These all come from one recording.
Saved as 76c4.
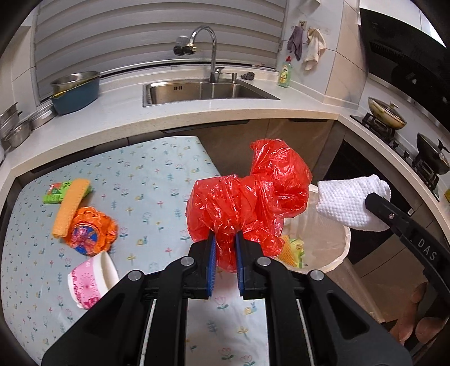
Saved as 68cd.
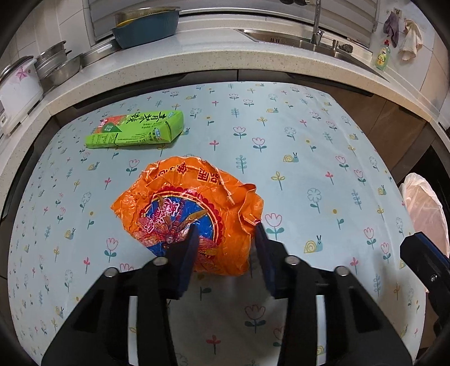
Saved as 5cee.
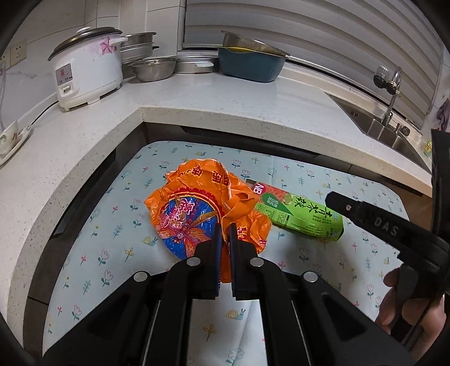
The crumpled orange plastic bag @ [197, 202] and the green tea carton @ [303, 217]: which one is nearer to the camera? The crumpled orange plastic bag
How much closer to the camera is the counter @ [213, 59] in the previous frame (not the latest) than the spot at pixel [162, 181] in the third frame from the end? 9 cm
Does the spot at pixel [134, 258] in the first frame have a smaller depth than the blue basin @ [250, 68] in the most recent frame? Yes
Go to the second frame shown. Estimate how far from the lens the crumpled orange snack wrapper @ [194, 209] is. 13 cm
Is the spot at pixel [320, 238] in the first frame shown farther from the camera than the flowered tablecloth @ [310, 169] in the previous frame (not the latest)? Yes
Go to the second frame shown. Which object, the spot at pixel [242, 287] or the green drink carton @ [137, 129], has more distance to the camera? The green drink carton @ [137, 129]
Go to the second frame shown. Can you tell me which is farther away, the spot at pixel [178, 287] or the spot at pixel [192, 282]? The spot at pixel [192, 282]
